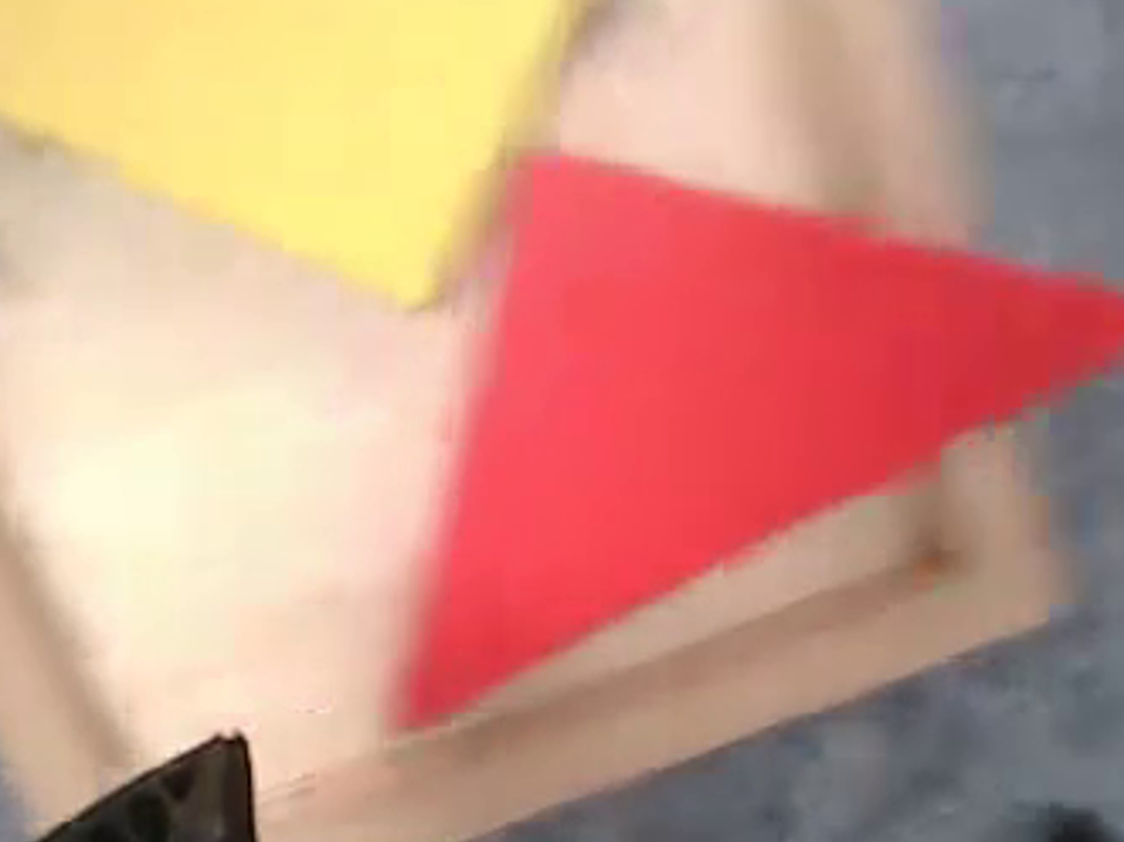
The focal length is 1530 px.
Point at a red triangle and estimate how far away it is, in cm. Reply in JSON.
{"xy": [718, 398], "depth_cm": 17.3}
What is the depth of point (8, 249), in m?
0.16
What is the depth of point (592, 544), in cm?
17.7
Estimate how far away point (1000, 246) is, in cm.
17.8
